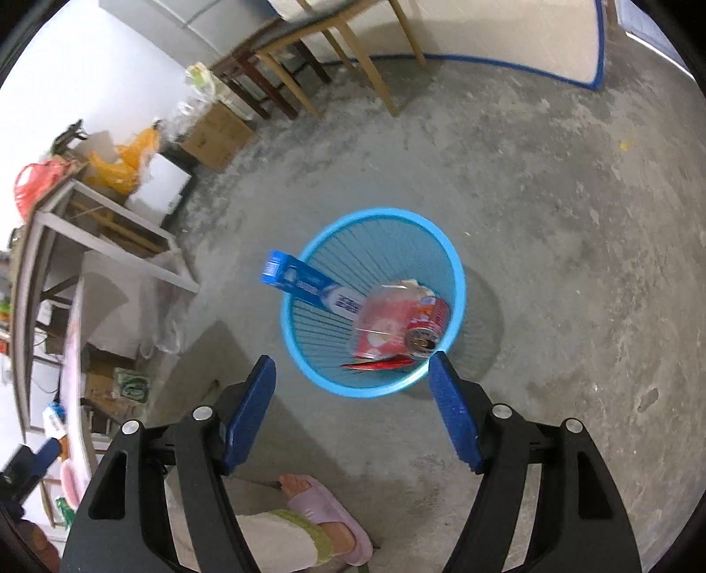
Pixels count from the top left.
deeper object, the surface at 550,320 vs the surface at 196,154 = The surface at 196,154
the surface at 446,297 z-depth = 0.434 m
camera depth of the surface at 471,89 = 0.617 m
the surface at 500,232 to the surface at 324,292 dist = 0.365 m
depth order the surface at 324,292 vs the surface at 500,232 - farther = The surface at 500,232
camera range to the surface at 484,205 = 0.506 m
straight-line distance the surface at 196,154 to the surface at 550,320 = 1.452 m
